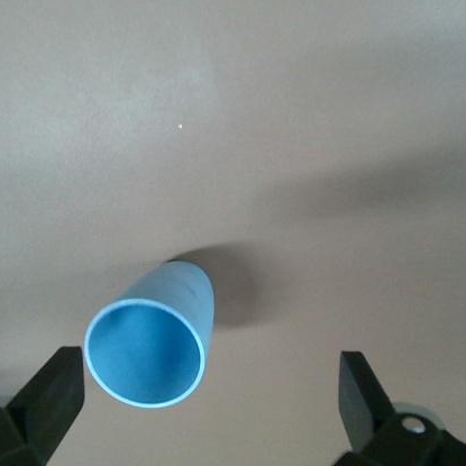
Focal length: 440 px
| the light-blue cup grip opening | 102 millimetres. |
| depth of the light-blue cup | 351 millimetres. |
